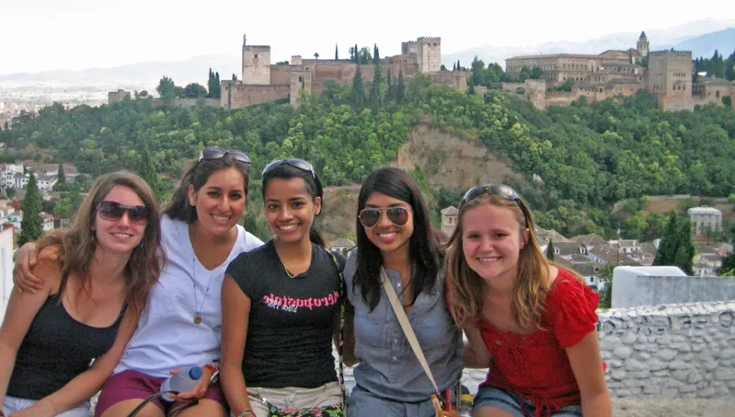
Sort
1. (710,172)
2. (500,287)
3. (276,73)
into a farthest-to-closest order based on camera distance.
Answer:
(276,73), (710,172), (500,287)

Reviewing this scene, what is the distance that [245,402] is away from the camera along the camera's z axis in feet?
9.47

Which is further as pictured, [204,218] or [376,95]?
[376,95]

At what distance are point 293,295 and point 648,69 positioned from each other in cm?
4915

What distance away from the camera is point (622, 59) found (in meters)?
51.7

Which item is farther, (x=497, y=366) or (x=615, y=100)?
(x=615, y=100)

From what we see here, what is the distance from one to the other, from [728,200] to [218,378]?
36543 millimetres

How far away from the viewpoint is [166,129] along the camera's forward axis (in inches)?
1671

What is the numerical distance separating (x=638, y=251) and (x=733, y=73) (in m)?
30.7

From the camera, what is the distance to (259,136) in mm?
37562

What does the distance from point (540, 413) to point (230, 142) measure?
3598 cm

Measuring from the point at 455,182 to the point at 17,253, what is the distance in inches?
1349

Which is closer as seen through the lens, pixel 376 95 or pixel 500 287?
pixel 500 287

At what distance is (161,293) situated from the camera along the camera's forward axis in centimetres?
308

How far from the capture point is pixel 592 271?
2152 centimetres

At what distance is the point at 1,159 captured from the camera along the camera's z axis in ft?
141

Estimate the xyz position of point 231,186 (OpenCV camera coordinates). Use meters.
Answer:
(-0.59, -0.09, 3.16)

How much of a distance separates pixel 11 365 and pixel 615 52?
55967 millimetres

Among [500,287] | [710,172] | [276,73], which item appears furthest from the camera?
[276,73]

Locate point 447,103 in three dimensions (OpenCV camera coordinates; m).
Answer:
(4.32, -5.69, 39.50)

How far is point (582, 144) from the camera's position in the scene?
38.6 m

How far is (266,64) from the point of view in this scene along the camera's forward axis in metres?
43.6

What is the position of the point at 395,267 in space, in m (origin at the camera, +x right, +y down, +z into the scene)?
(0.12, 0.25, 3.10)
